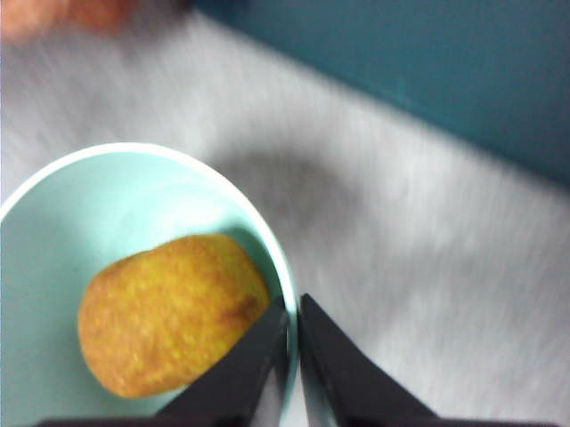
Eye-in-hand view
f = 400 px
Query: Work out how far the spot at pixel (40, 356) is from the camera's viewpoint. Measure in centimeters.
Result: 15.3 cm
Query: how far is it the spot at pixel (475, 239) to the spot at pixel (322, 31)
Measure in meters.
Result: 0.114 m
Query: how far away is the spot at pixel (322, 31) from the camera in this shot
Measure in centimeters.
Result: 18.5 cm
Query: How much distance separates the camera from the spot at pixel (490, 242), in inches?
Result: 6.4 in
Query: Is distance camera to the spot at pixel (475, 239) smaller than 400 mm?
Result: yes
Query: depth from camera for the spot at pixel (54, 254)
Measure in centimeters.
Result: 15.7 cm
